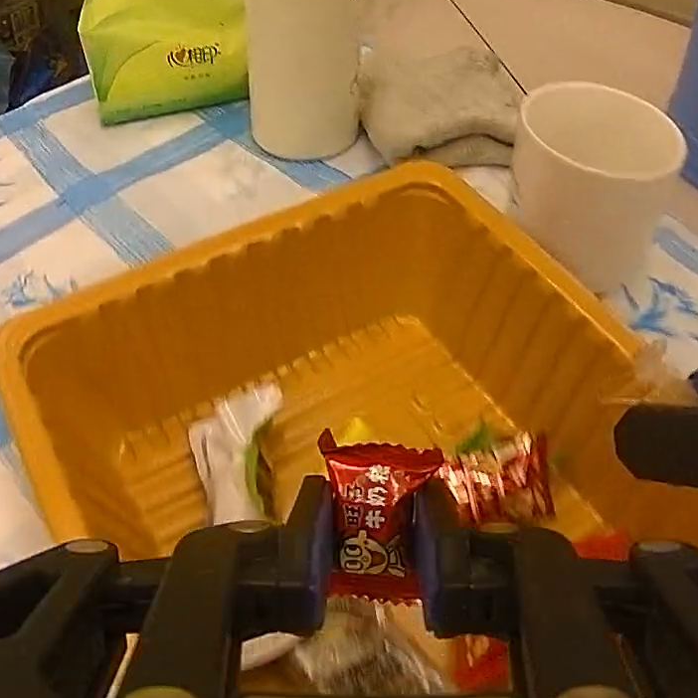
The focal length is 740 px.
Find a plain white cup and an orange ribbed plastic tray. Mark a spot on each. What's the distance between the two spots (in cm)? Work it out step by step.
Plain white cup: at (604, 134), depth ≈ 37.1 cm
Orange ribbed plastic tray: at (394, 300), depth ≈ 35.3 cm
Difference in the image plane ≈ 14.2 cm
Depth difference = 37.1 − 35.3 = 1.8 cm
Distance = √(difference in the image plane² + depth difference²) = √(14.2² + 1.8²) = 14.3 cm
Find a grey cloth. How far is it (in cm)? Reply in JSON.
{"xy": [448, 107], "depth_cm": 44.9}
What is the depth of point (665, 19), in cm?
64.4
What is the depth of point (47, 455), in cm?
22.3
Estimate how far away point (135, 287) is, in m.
0.276
